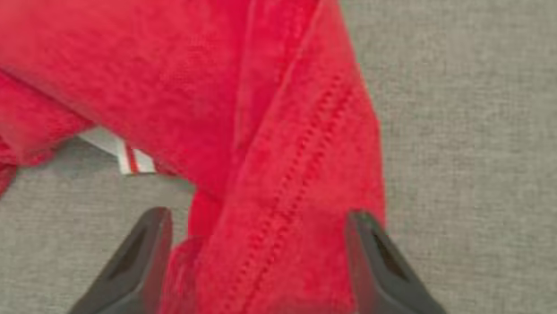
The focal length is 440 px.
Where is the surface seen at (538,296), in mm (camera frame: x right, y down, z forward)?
(78, 42, 131)

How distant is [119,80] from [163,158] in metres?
0.025

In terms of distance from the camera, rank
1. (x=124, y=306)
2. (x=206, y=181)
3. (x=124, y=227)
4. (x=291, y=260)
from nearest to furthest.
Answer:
1. (x=124, y=306)
2. (x=291, y=260)
3. (x=206, y=181)
4. (x=124, y=227)

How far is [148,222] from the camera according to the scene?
0.094 metres

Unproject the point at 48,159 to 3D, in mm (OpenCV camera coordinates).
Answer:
(-95, 1, 175)

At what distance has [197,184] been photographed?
0.433 ft

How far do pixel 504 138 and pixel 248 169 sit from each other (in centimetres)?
9.1

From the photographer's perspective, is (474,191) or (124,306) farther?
(474,191)

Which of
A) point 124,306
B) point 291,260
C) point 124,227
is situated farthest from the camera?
point 124,227

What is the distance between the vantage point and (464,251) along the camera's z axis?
13.9 centimetres

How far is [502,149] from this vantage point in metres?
0.150

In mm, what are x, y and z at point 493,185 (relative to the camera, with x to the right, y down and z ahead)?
(69, 9, 146)

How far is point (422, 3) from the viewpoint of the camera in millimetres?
177

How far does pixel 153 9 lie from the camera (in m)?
0.124

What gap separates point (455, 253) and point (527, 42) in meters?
0.082

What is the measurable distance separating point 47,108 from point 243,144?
0.067 metres

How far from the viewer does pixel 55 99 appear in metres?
0.126

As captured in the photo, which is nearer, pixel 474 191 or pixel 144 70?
pixel 144 70

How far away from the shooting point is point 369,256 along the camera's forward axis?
0.089m

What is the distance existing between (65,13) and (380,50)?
0.357 feet

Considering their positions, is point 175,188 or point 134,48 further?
point 175,188

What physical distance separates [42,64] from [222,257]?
0.245 ft

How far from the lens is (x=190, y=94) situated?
0.123m
